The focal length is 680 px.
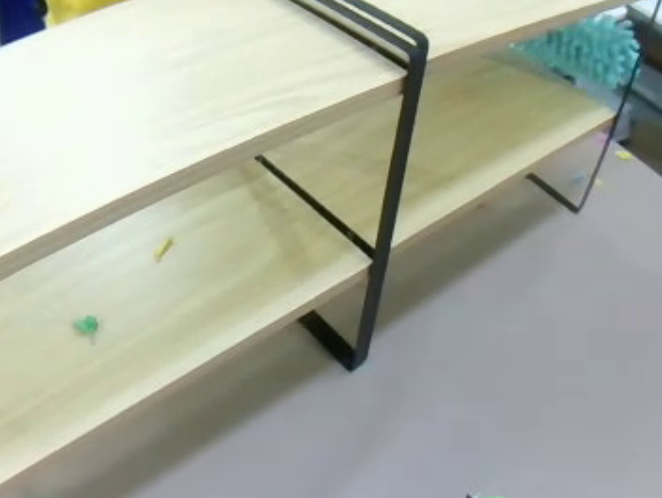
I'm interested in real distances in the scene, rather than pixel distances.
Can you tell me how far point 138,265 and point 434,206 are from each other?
266 mm

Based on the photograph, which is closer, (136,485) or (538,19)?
(538,19)

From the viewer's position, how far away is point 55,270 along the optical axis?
1.743 feet

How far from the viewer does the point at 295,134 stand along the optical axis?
0.405m

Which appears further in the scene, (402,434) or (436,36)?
(402,434)

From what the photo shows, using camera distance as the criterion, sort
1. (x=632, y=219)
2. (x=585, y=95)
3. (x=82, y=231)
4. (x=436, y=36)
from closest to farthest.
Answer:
(x=82, y=231)
(x=436, y=36)
(x=585, y=95)
(x=632, y=219)

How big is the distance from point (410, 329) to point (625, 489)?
11.08 inches

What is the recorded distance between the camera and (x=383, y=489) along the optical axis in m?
0.594

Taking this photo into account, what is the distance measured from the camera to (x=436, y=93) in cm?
74.6

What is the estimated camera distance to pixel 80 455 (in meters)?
0.583

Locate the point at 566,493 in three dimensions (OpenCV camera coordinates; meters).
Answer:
(0.233, 0.227, 0.605)

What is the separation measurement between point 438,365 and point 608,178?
447 millimetres

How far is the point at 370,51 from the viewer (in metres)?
0.454

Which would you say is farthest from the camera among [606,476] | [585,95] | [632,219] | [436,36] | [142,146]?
[632,219]

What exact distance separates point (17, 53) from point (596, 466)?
62.9 centimetres

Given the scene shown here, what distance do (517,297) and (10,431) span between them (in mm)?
560

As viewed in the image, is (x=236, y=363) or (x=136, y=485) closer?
(x=136, y=485)

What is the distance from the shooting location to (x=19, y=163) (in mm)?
351

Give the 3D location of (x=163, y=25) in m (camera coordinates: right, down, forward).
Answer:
(-0.115, -0.161, 0.460)

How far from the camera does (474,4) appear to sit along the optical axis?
52.3 centimetres

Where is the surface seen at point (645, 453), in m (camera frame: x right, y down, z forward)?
(0.334, 0.201, 0.642)

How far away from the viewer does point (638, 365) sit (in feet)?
2.361

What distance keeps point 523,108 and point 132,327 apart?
0.494 metres
